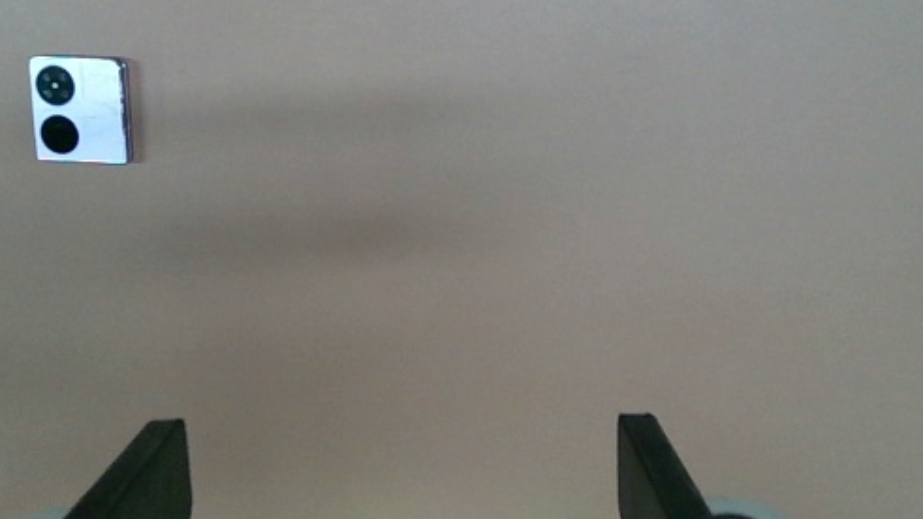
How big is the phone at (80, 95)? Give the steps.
Actual size ≈ 8.5 cm
Opposite edges: (80, 57), (80, 162)
Apparent size = 162 - 57 = 105 px
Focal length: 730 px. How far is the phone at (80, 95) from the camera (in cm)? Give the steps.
Distance = focal length * actual size / apparent size = 730 * 8.5 / 105 = 59.1 cm
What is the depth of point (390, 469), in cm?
65.5
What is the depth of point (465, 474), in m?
0.652
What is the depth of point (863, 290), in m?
0.598
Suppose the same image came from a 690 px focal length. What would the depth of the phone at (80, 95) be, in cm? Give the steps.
Distance = focal length * actual size / apparent size = 690 * 8.5 / 105 = 55.9 cm
